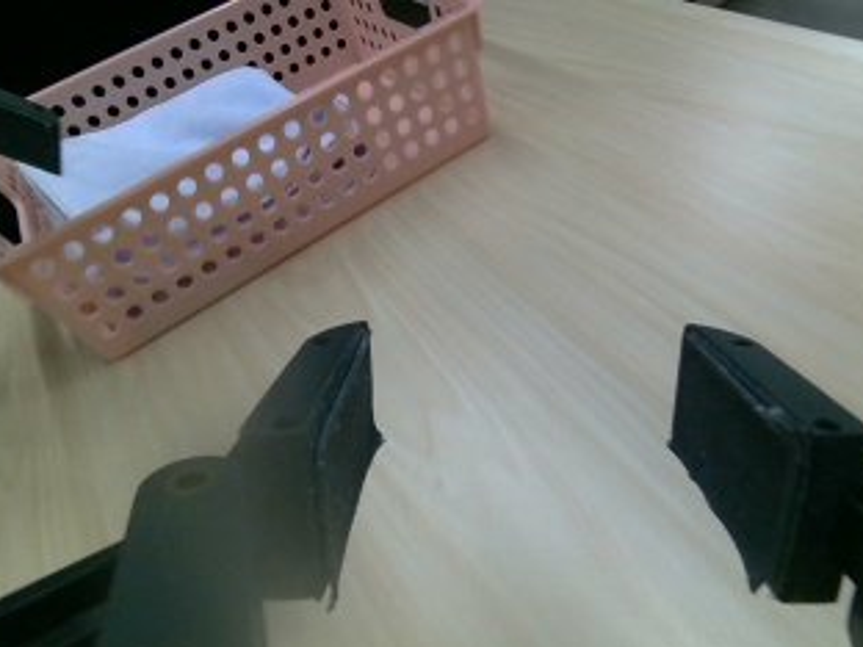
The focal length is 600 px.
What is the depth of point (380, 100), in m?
0.33
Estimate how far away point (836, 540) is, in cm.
7.0
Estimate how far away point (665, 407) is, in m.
0.24
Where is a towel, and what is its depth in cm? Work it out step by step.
Position in the image: (112, 158)
Edges: (39, 194), (267, 74)
Apparent span = sqrt((267 - 39)^2 + (194 - 74)^2) = 258 px
True span ≈ 16.7 cm
Distance from the camera = focal length * true span / apparent span = 600 * 16.7 / 258 = 38.8 cm
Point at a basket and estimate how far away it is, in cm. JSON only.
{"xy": [125, 269], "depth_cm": 30.5}
